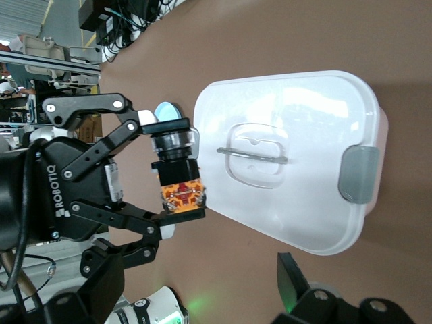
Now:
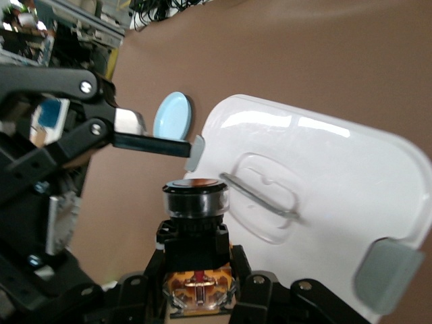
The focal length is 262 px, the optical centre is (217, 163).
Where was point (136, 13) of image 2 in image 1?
[104, 47]
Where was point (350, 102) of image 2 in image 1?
[307, 59]
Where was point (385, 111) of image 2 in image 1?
[336, 56]
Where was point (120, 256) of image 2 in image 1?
[159, 263]
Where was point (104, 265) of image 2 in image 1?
[148, 277]
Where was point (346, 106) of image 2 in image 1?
[305, 64]
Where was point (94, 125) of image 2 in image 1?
moved
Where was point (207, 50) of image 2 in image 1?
[177, 57]
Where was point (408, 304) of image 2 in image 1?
[400, 203]
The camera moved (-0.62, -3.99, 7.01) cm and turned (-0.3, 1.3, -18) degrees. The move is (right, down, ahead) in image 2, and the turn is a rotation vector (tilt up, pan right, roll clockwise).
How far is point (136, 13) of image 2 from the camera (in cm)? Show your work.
Same point in image 1: (104, 47)
Lens distortion: small
Without the rotation = (104, 47) rotated by (0.3, -1.3, 18) degrees = (139, 14)
Shift in x = 139 − 136 = 3 px, too small to triangulate
Depth by eye ≈ 117.3 cm
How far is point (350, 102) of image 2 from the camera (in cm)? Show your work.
Same point in image 1: (307, 59)
Lens distortion: small
Without the rotation = (307, 59) rotated by (0.3, -1.3, 18) degrees = (328, 90)
Shift in x = 328 − 350 = -22 px
Pixels from centre = 328 − 217 = 111 px
Depth = (focal length × move right − pixels from centre × move ahead) / shift = (262 × (-0.62) − 111 × 7.01) / (-22) = (-162.44 − 778.11) / (-22) = -940.55 / (-22) = 42.8 cm
